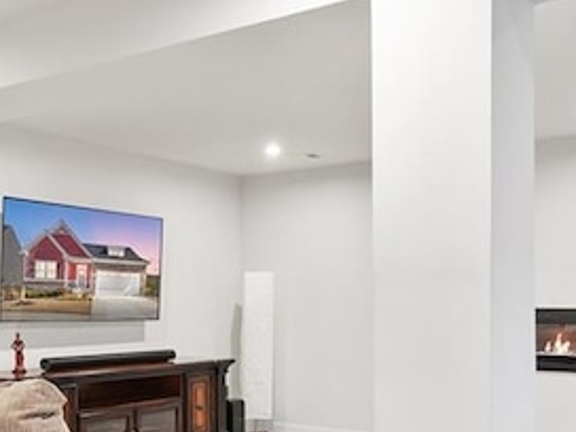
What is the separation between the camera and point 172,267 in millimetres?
6684

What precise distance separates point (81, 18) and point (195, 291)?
13.1 feet

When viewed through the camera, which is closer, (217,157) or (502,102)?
(502,102)

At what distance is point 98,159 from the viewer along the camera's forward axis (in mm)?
6169

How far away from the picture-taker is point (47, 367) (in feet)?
17.1

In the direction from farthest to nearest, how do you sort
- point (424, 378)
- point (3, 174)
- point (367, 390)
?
point (367, 390), point (3, 174), point (424, 378)

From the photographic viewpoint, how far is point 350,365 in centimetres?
669

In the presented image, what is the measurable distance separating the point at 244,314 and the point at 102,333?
4.73ft

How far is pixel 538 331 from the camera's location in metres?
5.70

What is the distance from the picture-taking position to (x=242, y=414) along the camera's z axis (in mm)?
6639

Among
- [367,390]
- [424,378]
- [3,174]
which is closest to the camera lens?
[424,378]

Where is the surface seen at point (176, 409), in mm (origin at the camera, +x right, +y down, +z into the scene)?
(-868, 1517, 5838)

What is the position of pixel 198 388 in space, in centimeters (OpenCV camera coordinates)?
(-73, 140, 607)

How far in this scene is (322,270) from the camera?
694 centimetres

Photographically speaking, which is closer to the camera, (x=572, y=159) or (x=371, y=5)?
(x=371, y=5)

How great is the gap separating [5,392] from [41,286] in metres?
3.23

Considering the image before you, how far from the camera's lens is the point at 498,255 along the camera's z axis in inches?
83.2

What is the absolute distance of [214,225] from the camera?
721 centimetres

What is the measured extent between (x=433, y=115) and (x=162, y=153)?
4.49 meters

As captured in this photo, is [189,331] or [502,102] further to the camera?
[189,331]

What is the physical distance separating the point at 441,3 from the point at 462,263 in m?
0.76

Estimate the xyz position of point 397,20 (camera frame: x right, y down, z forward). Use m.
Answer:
(0.33, -0.58, 2.34)

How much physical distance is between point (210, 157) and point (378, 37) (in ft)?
14.2
